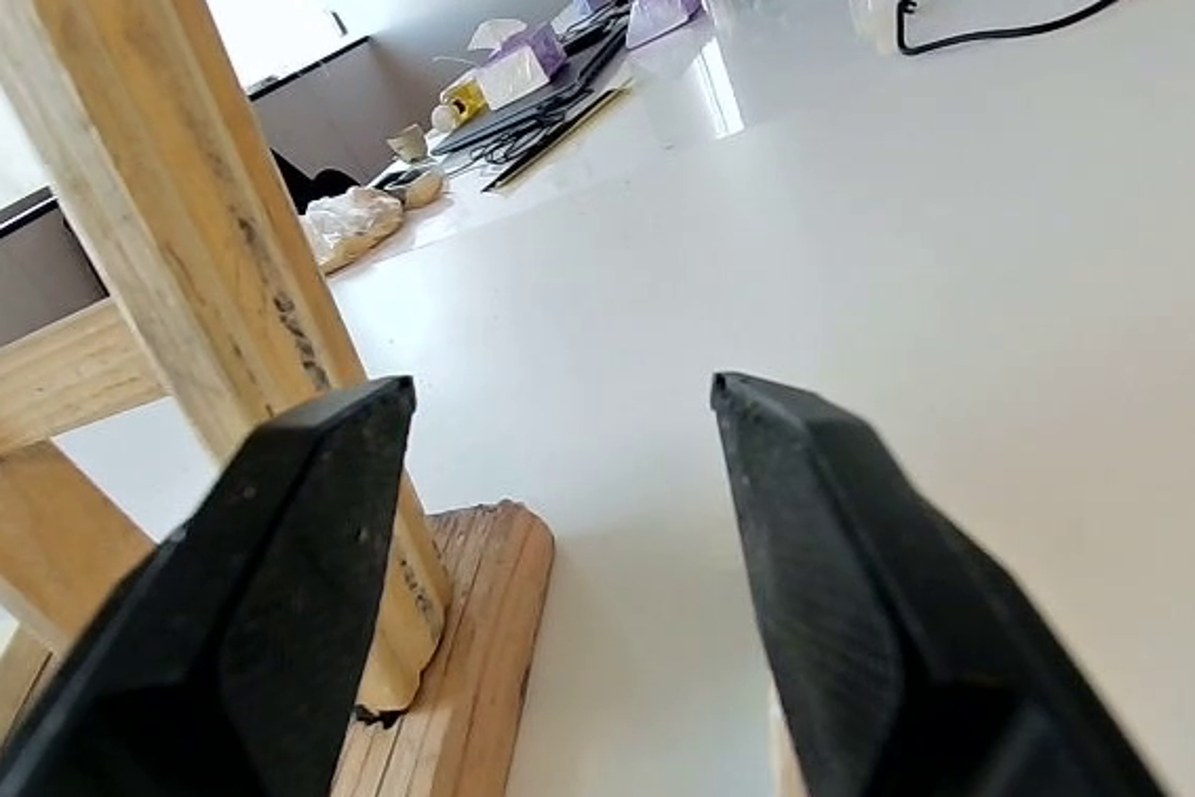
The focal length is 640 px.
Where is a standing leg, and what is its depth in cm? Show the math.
Position in the image: (159, 211)
Endpoints: (38, 151), (229, 69)
Apparent size = √((229 − 38)² + (151 − 69)²) = 208 px
Real size ≈ 3.5 cm
Depth = focal length × real size / apparent size = 640 × 3.5 / 208 = 10.8 cm
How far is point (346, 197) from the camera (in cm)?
70.8
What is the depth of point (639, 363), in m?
0.281
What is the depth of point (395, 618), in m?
0.159
